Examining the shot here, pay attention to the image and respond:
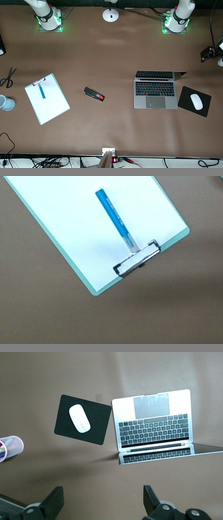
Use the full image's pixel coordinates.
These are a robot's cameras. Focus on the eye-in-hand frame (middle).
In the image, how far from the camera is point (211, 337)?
0.603m

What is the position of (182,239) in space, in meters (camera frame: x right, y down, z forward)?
(0.131, -0.037, 0.570)

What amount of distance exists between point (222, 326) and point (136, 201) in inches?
11.48

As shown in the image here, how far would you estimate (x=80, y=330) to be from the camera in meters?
0.643

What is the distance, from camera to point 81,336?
0.645 meters

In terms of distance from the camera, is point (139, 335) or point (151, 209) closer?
point (151, 209)

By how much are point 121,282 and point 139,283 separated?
1.40 inches

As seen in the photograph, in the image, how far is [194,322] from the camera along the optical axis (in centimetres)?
60.2

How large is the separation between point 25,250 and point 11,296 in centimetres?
9.7

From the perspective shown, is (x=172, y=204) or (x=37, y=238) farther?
(x=37, y=238)

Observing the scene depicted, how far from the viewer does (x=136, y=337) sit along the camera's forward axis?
0.628 metres

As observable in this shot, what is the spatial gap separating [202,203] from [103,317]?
0.288m

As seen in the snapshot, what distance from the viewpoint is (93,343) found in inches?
25.40

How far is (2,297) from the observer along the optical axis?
65.3 centimetres

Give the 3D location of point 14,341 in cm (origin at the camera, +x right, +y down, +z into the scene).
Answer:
(-19.0, 16.1, 67.0)

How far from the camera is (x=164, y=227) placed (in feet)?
1.864

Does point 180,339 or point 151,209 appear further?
point 180,339
